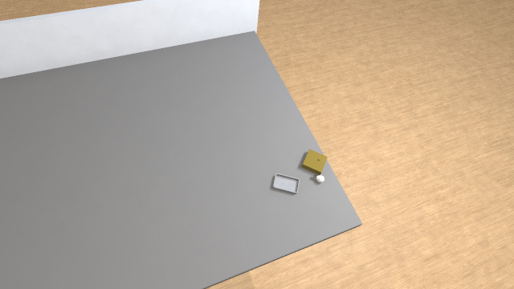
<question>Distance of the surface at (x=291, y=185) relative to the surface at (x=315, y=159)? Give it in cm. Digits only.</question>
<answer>13.0</answer>
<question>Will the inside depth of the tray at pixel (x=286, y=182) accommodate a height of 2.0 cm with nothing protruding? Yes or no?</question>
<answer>No</answer>
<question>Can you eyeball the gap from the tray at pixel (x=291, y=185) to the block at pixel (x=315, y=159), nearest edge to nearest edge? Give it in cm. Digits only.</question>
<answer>5.4</answer>
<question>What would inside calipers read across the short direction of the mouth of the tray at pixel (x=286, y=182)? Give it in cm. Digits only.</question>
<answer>4.9</answer>
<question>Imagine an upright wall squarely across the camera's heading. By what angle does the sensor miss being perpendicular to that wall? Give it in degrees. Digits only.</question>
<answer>31</answer>
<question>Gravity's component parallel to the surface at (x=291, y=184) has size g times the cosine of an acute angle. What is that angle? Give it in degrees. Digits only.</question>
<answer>89</answer>
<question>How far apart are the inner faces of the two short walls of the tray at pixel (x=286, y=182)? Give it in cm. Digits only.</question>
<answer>7.9</answer>
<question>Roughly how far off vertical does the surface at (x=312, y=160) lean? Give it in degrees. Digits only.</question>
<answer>90</answer>
